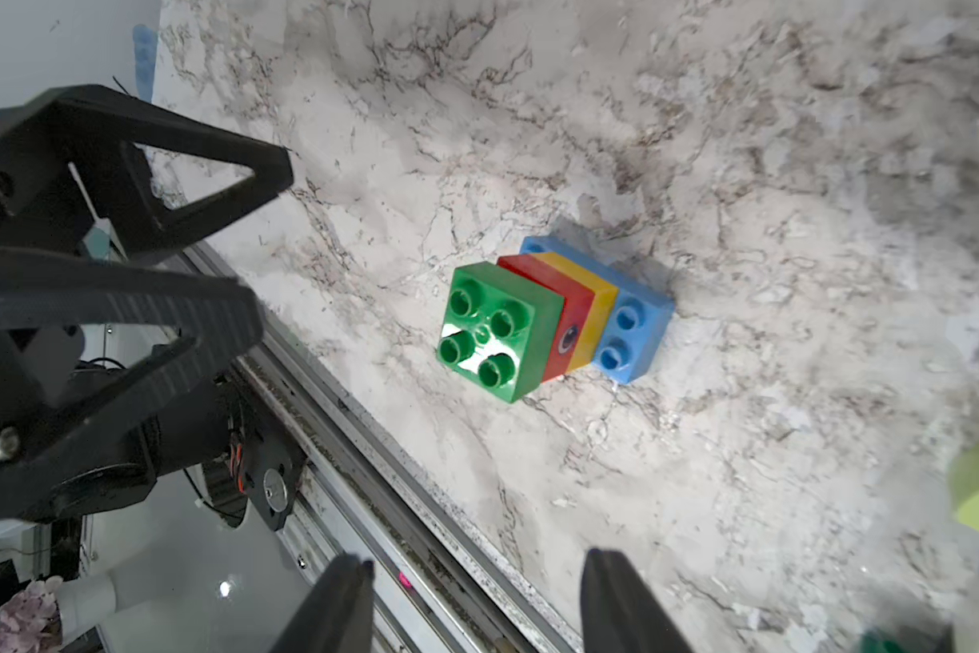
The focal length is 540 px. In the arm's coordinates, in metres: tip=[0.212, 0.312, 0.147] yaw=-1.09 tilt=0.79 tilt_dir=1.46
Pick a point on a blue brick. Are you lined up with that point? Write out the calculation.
Blue brick: pixel (642, 314)
Spot straight below the gripper: (707, 409)
Gap right in the image: about -0.018 m
Gap up in the image: about 0.034 m
Image right, in the arm's axes = (cos(yaw), sin(yaw)) = (cos(-1.09), sin(-1.09)) = (0.462, -0.887)
Image up, in the arm's axes = (-sin(yaw), cos(yaw)) = (0.887, 0.462)
Move = gap right * image right + gap up * image up = -0.018 * (0.462, -0.887) + 0.034 * (0.887, 0.462) = (0.022, 0.032) m
New position = tip + move = (0.212, 0.312) + (0.022, 0.032) = (0.234, 0.344) m
Distance to move = sqrt(0.022^2 + 0.032^2) = 0.039 m
Lined up (within 0.02 m)? 0.039 >= 0.02, so no
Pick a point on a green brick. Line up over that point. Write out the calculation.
Green brick: pixel (503, 310)
Spot straight below the gripper: (707, 409)
Gap right in the image: about -0.037 m
Gap up in the image: about 0.039 m
Image right, in the arm's axes = (cos(yaw), sin(yaw)) = (cos(-1.09), sin(-1.09)) = (0.462, -0.887)
Image up, in the arm's axes = (-sin(yaw), cos(yaw)) = (0.887, 0.462)
Move = gap right * image right + gap up * image up = -0.037 * (0.462, -0.887) + 0.039 * (0.887, 0.462) = (0.017, 0.051) m
New position = tip + move = (0.212, 0.312) + (0.017, 0.051) = (0.229, 0.363) m
Distance to move = sqrt(0.017^2 + 0.051^2) = 0.054 m
Lined up before moving (within 0.02 m)? 0.054 >= 0.02, so no
